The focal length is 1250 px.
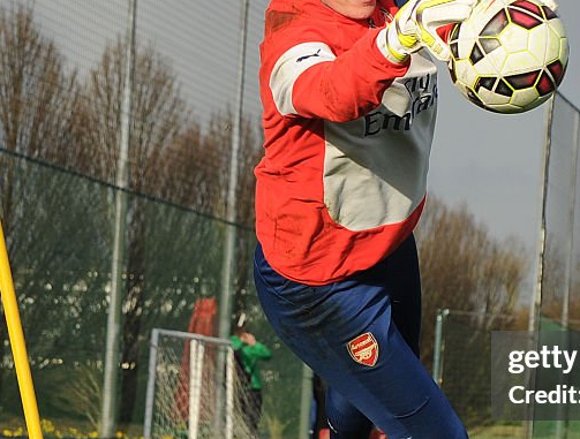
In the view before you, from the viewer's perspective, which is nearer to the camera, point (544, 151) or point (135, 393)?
point (135, 393)

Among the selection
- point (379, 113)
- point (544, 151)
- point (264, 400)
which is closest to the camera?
point (379, 113)

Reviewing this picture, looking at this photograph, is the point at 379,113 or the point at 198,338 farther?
the point at 198,338

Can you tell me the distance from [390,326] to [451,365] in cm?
1863

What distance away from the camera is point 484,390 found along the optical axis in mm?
22790

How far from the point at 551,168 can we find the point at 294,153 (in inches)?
762

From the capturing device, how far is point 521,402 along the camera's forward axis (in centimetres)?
2257

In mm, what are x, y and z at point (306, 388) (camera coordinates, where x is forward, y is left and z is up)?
(18778, -244, -2542)

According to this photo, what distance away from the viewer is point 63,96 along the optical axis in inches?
582

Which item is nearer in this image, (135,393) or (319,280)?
(319,280)

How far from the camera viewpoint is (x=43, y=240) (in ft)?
45.5

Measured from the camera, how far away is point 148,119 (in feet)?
51.7

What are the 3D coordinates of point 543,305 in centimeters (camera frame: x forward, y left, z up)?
(2286, -468, -160)

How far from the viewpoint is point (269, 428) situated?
1758 centimetres

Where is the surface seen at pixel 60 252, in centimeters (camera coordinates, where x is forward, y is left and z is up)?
(1400, 252, -37)

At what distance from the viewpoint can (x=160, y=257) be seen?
15.7 meters

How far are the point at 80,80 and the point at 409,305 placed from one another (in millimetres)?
11051

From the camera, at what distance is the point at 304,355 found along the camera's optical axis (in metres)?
3.95

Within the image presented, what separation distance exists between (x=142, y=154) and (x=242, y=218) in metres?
3.29

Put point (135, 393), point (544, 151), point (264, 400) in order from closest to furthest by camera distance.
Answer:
point (135, 393) < point (264, 400) < point (544, 151)

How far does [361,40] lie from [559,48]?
0.50 m

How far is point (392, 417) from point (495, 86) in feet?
3.82

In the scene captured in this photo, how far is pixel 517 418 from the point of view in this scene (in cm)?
2231
